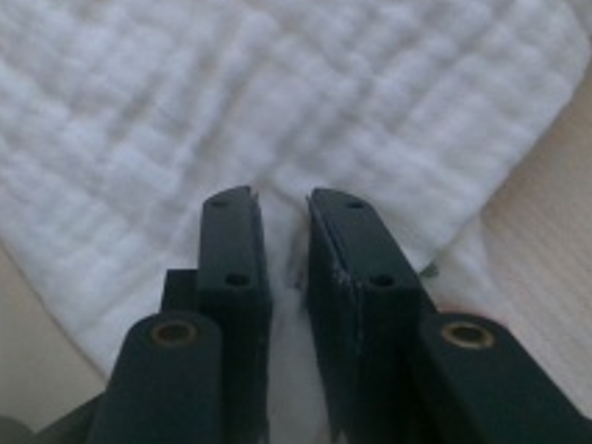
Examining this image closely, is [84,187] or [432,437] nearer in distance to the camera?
[432,437]

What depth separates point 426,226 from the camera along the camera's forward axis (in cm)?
9.5

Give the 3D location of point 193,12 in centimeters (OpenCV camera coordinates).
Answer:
(-1.7, -3.5, 9.7)

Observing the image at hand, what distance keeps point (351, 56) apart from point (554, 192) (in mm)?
49

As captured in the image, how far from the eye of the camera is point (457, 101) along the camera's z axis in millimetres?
99

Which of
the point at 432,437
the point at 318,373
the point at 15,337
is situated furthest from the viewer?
the point at 15,337

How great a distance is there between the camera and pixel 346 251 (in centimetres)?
7.9

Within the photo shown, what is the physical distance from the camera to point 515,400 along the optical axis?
6.0 cm

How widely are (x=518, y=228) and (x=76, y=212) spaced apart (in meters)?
0.079

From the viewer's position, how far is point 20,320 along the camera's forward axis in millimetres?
115

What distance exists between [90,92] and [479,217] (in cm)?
6.6

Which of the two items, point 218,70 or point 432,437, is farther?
point 218,70

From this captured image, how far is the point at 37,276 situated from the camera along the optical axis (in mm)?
100

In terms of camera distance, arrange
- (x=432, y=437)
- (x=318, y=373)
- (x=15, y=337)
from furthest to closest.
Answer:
(x=15, y=337)
(x=318, y=373)
(x=432, y=437)

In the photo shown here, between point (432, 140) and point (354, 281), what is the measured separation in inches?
1.37

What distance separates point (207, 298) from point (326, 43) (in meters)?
0.049

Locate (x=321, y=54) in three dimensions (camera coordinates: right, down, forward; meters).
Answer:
(0.004, -0.027, 0.098)

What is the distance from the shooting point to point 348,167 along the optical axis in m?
0.098

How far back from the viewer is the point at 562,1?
10.3 cm

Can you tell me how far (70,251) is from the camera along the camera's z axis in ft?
0.319

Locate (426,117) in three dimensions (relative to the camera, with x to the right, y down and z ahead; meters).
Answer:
(0.020, -0.017, 0.098)

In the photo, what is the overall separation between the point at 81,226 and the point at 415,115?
2.26 inches

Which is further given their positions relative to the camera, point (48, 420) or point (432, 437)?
point (48, 420)
